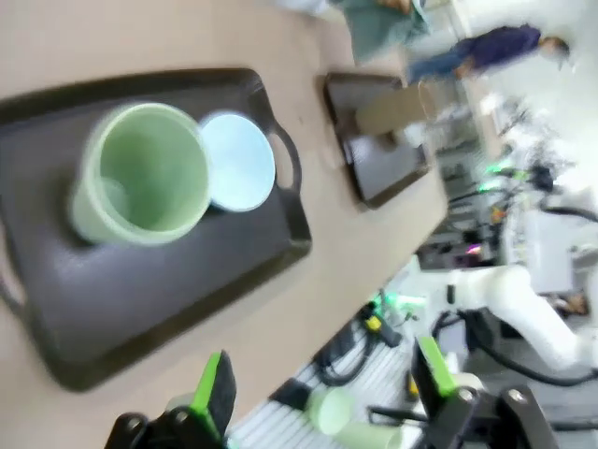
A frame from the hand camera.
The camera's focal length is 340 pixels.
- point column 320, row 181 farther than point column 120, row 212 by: 0.253 m
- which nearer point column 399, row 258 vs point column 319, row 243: point column 319, row 243
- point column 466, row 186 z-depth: 2.258 m
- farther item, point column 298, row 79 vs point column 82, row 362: point column 298, row 79
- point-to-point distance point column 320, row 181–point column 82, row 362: 0.448 m
